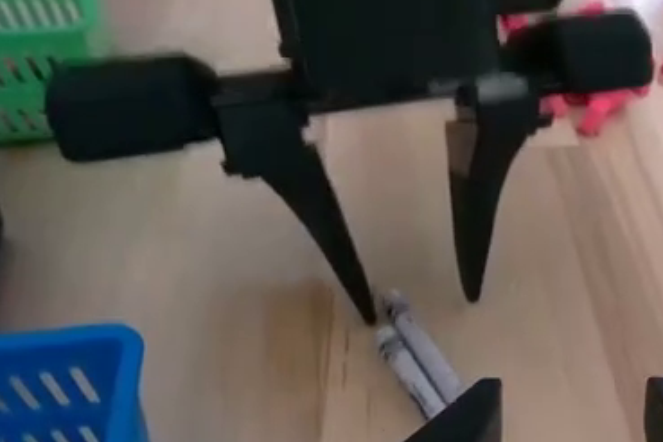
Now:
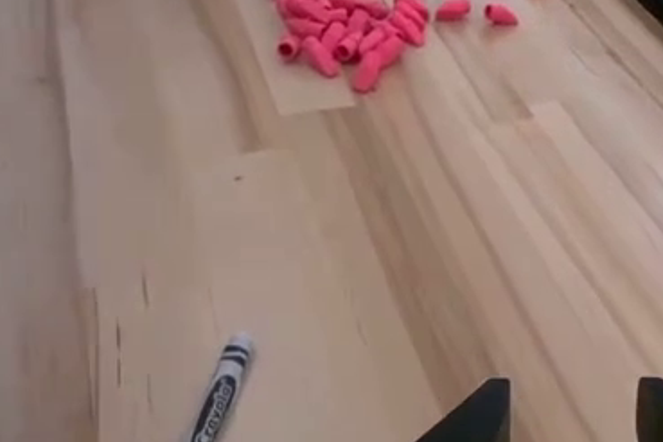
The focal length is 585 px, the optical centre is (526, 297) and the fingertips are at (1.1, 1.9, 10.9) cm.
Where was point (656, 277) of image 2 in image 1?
out of view
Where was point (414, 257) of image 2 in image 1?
[625, 306]
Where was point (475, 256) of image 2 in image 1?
out of view
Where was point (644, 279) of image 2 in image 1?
out of view
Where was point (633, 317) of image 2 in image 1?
out of view
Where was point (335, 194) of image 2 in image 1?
[553, 231]
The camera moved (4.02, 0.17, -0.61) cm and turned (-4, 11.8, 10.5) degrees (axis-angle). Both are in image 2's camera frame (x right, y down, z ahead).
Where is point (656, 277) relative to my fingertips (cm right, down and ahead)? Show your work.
Same point in image 1: out of view, so can't triangulate
Estimated depth ≈ 28.5 cm
Right of the camera = (x - centre x) · depth / focal length = (656 - 526) · 28.5 / 585 = 6.3 cm
Down from the camera = (y - centre y) · depth / focal length = (277 - 297) · 28.5 / 585 = -1.0 cm
Offset = (right, down, depth) - fingertips = (6.3, -1.0, 28.5) - (1.1, 1.9, 10.9) = (5.2, -2.9, 17.6) cm
Would closing now pinch that exact spot? no
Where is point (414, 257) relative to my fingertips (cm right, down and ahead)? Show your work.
Same point in image 1: (625, 306)
Lens distortion: small
Without the rotation = (625, 306) rotated by (4, -11.8, -10.5) degrees = (501, 258)
Shift in x = 501 - 414 = 87 px
Pixels from centre = 501 - 526 = -25 px
Depth = (focal length · move right - pixels from centre · move ahead) / shift = (585 · 4.02 - (-25) · (-0.61)) / 87 = (2351.7 - 15.25) / 87 = 2336.45 / 87 = 26.9 cm
Right of the camera = (x - centre x) · depth / focal length = (414 - 526) · 26.9 / 585 = -5.2 cm
Down from the camera = (y - centre y) · depth / focal length = (257 - 297) · 26.9 / 585 = -1.8 cm
Offset = (right, down, depth) - fingertips = (-5.2, -1.8, 26.9) - (1.1, 1.9, 10.9) = (-6.3, -3.7, 16.0) cm
Would closing now pinch that exact spot? no
